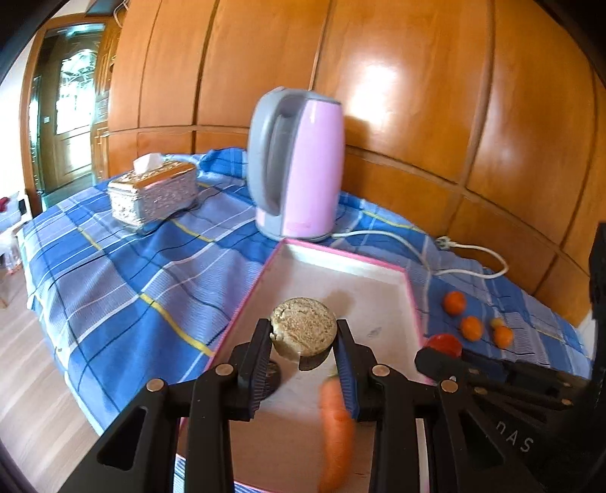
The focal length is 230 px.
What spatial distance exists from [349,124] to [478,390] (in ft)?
1.768

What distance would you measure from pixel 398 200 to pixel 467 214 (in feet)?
0.591

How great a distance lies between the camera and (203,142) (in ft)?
2.027

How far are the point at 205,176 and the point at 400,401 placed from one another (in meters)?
0.682

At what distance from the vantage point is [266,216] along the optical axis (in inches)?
14.57

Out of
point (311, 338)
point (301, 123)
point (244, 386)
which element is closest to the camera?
point (244, 386)

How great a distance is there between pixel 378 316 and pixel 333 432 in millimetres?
167

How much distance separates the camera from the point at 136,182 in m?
0.311

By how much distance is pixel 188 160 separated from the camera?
24.64 inches

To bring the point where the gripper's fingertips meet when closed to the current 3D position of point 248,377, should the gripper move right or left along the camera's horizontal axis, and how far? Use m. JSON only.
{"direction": "left", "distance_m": 0.019}

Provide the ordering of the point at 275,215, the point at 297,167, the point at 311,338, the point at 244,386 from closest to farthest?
the point at 244,386 → the point at 311,338 → the point at 297,167 → the point at 275,215

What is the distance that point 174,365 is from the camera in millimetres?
177

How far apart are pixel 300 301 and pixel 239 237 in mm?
294

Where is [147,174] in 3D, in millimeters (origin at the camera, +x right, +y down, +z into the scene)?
(-284, -166, 339)

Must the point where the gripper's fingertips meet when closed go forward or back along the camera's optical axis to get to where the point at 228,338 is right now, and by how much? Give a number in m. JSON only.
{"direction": "forward", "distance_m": 0.064}

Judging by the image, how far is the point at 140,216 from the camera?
330 millimetres

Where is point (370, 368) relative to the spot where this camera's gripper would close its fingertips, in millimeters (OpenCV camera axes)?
(27, 5, -52)

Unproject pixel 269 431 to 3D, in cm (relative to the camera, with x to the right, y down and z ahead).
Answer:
(-2.4, 13.2, 14.8)

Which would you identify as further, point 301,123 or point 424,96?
point 424,96

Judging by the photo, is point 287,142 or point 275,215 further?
point 275,215

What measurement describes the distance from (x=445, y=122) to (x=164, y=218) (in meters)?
0.620

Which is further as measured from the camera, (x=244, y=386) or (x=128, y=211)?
(x=128, y=211)

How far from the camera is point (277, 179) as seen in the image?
322 millimetres

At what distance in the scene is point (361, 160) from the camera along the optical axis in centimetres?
48.7

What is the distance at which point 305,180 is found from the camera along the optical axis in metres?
0.327

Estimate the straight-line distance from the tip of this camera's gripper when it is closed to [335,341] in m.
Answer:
0.026

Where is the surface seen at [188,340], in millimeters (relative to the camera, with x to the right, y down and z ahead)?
(-112, 76, 204)
